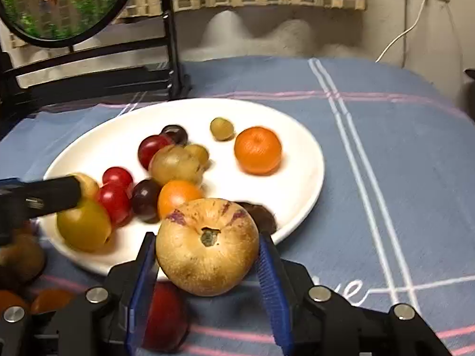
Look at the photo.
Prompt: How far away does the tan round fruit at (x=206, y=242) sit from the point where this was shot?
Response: 4.1 in

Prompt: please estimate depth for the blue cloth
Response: 7.2 in

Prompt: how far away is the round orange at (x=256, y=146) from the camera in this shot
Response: 9.9 in

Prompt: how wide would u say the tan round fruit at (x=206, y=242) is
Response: 1.5 in

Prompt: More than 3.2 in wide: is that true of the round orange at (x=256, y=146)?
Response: nope

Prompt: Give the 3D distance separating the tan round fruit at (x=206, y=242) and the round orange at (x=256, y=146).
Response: 6.3 in

